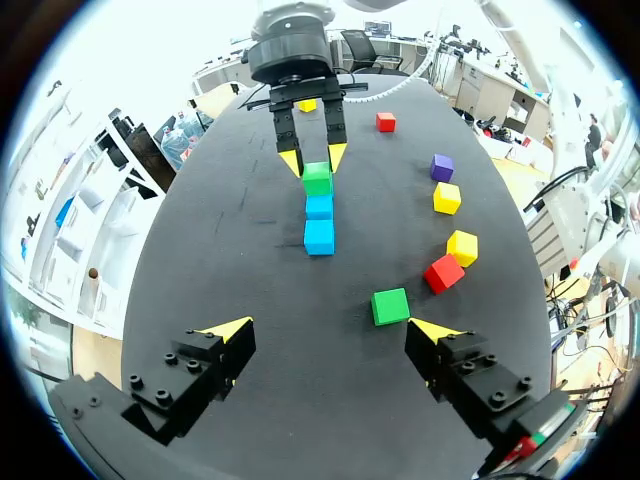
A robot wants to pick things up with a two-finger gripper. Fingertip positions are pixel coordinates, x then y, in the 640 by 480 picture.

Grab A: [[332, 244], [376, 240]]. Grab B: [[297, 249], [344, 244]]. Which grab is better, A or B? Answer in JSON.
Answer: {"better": "B", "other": "finger_hits_object"}

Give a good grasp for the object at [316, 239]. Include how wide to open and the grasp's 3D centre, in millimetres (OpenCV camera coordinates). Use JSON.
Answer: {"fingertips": [[299, 242], [343, 240]], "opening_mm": 52, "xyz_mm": [-10, -3, 248]}

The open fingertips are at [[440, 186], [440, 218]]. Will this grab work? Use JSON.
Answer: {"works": true}

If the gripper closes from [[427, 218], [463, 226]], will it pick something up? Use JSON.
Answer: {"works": false, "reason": "misses"}

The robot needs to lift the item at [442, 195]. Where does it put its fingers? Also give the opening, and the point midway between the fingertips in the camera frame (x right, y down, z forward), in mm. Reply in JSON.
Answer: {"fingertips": [[434, 184], [444, 221]], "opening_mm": 66, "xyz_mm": [154, -60, 261]}

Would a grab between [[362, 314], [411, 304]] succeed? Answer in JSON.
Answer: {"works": true}

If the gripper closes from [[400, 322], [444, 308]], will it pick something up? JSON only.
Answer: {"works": false, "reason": "finger_hits_object"}

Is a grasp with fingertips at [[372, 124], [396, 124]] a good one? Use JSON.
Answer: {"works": true}

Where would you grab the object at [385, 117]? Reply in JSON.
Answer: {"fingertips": [[372, 125], [397, 125]]}

